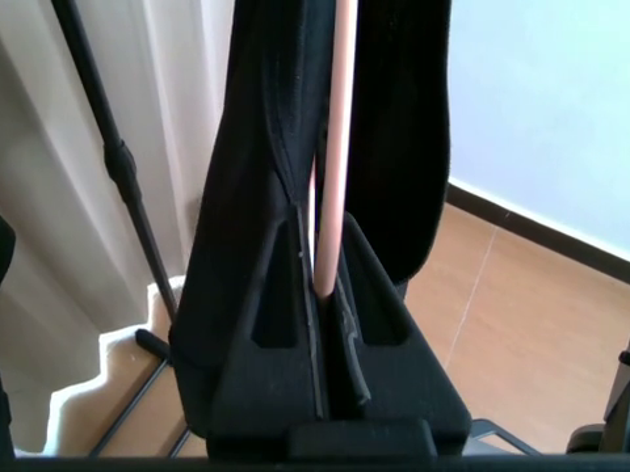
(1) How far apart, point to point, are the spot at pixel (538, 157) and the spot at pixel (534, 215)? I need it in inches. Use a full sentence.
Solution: The 3D distance between the spot at pixel (538, 157) and the spot at pixel (534, 215) comes to 9.2 inches.
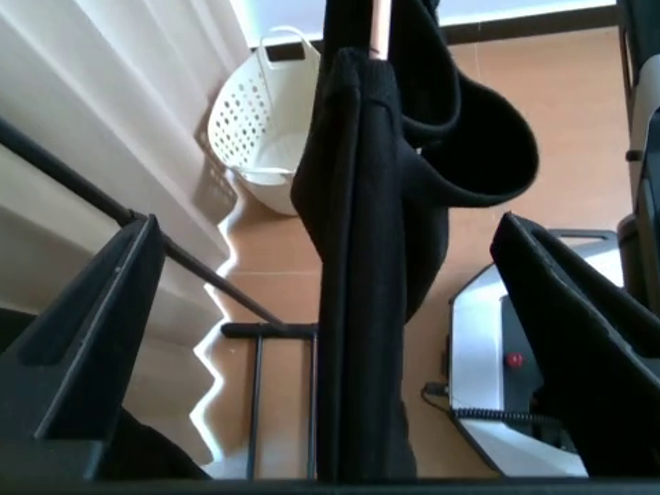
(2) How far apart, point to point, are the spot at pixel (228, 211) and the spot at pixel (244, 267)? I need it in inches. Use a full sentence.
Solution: The 3D distance between the spot at pixel (228, 211) and the spot at pixel (244, 267) comes to 7.3 inches.
